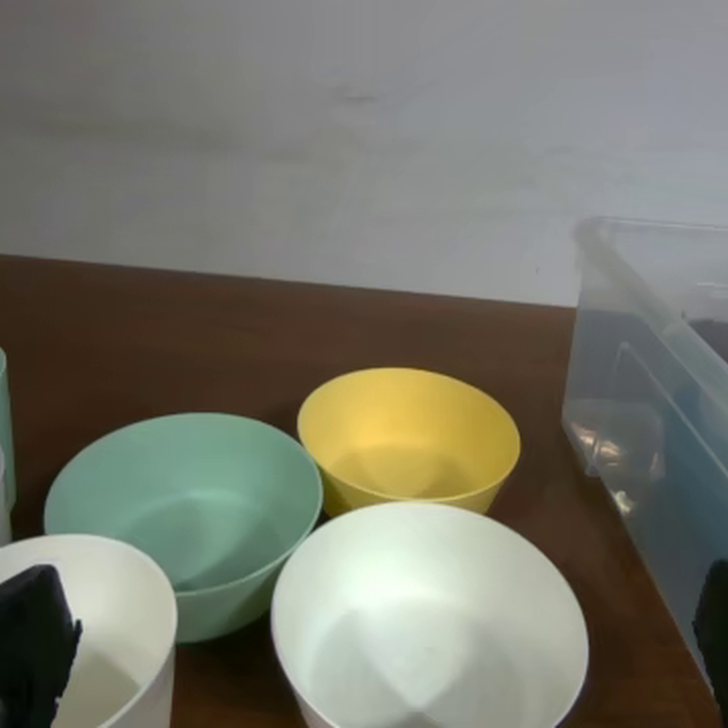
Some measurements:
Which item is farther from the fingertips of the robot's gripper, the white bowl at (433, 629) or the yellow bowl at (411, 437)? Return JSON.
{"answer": "yellow bowl"}
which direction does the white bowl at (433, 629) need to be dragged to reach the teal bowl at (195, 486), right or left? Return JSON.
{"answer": "left"}
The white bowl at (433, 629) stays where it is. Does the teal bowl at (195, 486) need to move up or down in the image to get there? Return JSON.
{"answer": "down"}
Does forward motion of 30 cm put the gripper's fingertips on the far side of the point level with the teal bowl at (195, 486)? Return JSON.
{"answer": true}
